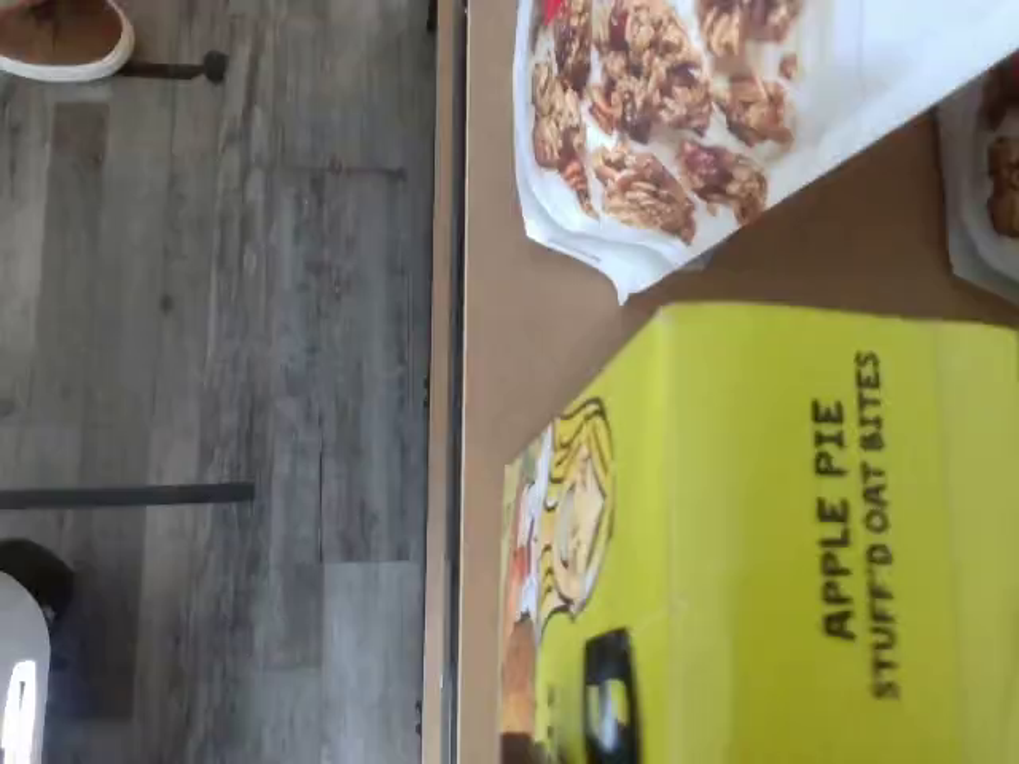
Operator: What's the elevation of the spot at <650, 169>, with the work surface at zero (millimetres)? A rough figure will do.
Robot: 66
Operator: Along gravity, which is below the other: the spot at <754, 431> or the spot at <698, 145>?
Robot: spot at <698, 145>
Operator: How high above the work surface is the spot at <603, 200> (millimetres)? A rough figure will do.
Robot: 45
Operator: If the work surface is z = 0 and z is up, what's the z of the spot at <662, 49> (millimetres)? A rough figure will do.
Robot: 93
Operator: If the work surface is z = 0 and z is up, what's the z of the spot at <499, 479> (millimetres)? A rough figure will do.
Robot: 0
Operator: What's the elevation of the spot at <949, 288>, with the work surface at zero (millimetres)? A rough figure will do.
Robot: 0
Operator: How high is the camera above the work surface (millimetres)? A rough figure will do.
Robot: 262
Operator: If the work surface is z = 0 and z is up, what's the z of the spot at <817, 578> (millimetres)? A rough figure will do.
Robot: 154
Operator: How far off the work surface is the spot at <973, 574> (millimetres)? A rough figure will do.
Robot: 154
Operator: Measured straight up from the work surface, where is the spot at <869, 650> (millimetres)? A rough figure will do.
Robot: 154
